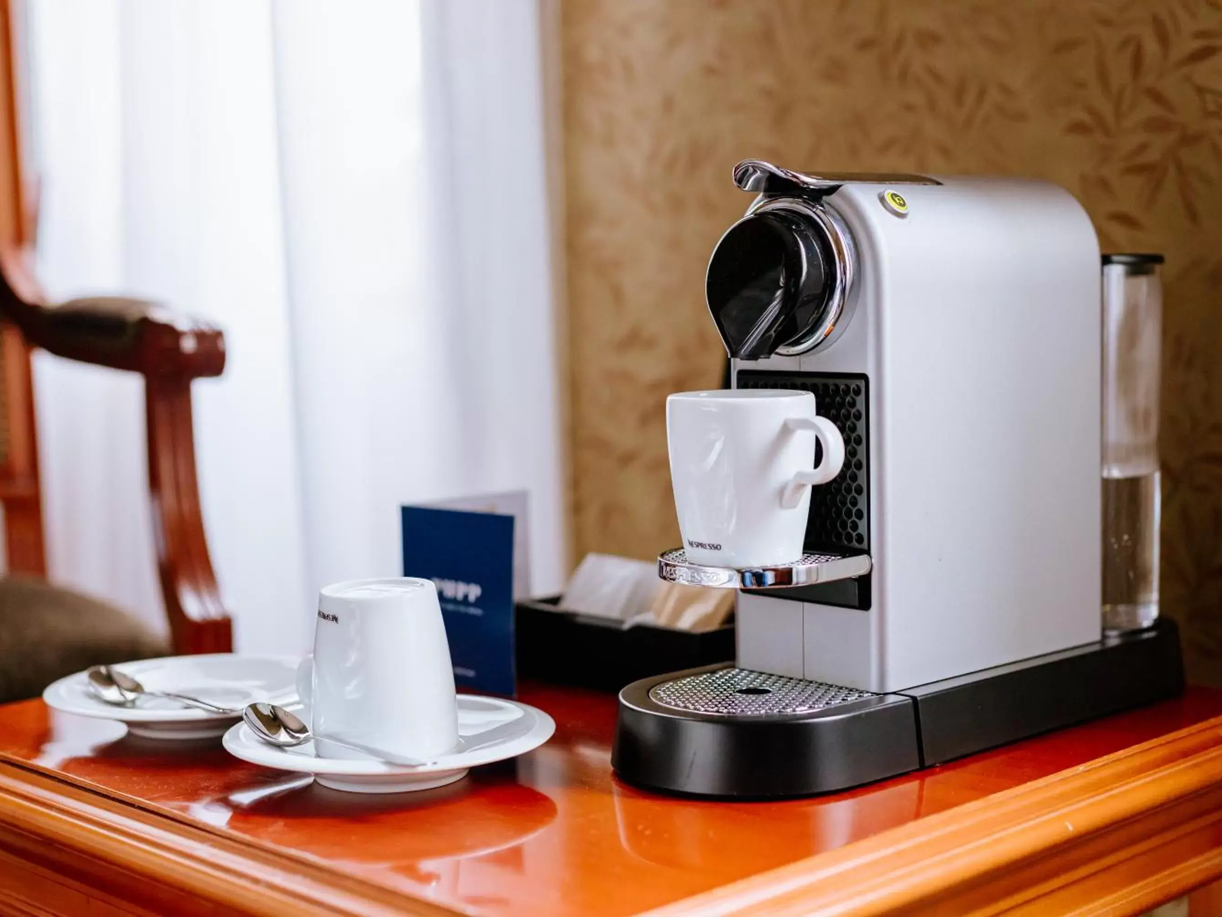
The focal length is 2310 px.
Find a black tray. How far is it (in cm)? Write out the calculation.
Position in the image: (608, 648)
Edges: (517, 642), (734, 653)
Size in the image = √((734 − 517)² + (653 − 642)²) = 217 px
True size ≈ 12.2 cm
Distance = focal length × true size ÷ size in the image = 2310 × 12.2 ÷ 217 = 129.9 cm
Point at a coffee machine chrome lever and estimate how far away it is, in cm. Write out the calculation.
Position in the image: (808, 182)
Edges: (731, 179), (938, 182)
Size in the image = √((938 − 731)² + (182 − 179)²) = 207 px
True size ≈ 9.6 cm
Distance = focal length × true size ÷ size in the image = 2310 × 9.6 ÷ 207 = 107.1 cm
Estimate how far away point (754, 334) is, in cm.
107.9
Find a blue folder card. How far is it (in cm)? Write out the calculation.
Position in the image: (469, 587)
Edges: (443, 506), (503, 693)
Size in the image = √((503 − 443)² + (693 − 506)²) = 196 px
True size ≈ 10.8 cm
Distance = focal length × true size ÷ size in the image = 2310 × 10.8 ÷ 196 = 127.3 cm
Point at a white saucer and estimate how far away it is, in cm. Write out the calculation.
Position in the image: (400, 777)
Edges: (229, 752), (554, 730)
Size in the image = √((554 − 229)² + (752 − 730)²) = 326 px
True size ≈ 15.1 cm
Distance = focal length × true size ÷ size in the image = 2310 × 15.1 ÷ 326 = 107.0 cm
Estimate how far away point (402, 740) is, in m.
1.057
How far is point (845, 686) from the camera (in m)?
1.093
